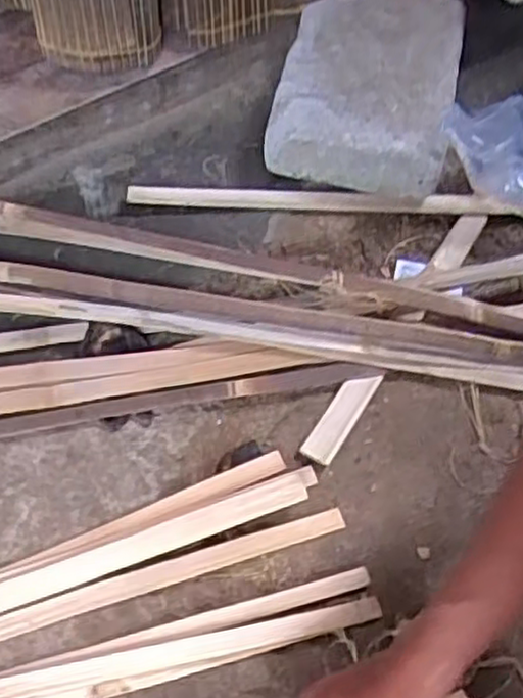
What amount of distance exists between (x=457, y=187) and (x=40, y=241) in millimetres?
501

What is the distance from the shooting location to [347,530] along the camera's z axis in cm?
66.5

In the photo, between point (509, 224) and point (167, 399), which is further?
point (509, 224)

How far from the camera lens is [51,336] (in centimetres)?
75.5

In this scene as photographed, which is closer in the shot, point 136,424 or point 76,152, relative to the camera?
point 136,424

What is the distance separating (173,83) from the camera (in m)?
0.943

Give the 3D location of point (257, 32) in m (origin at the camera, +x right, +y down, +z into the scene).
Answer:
(-0.005, -0.394, 0.960)

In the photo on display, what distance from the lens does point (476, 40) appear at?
97.4 centimetres

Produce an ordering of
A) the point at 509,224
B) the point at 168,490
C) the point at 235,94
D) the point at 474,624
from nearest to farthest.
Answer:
the point at 474,624 < the point at 168,490 < the point at 509,224 < the point at 235,94

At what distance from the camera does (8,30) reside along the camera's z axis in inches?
37.78

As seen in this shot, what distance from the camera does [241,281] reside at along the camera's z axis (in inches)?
32.15

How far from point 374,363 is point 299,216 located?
8.41 inches

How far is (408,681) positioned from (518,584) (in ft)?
0.320

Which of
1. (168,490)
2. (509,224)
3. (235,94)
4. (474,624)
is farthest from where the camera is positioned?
(235,94)

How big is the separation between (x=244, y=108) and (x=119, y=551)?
595mm

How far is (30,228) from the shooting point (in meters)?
0.784

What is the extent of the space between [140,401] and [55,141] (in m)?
0.359

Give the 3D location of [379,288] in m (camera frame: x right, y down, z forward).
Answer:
(0.119, -0.060, 0.760)

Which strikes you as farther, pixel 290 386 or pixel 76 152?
pixel 76 152

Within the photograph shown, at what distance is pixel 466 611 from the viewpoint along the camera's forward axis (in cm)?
49.4

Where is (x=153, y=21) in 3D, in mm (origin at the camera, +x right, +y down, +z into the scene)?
(-124, -376, 887)

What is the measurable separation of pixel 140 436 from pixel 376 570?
0.821ft

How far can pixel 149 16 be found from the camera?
0.880 meters
